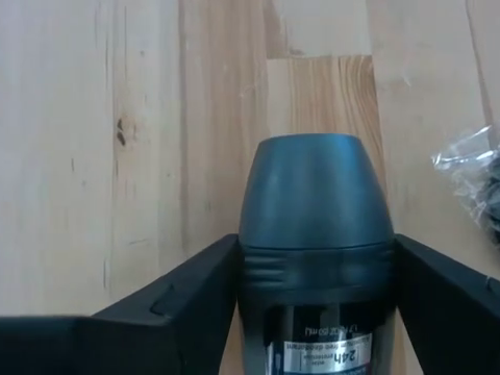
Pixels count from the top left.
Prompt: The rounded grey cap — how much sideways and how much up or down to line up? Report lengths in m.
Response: left 0.003; up 0.022

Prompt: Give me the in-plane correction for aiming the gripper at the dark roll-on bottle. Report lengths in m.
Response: left 0.003; up 0.015

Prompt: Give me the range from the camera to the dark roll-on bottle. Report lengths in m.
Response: 0.084

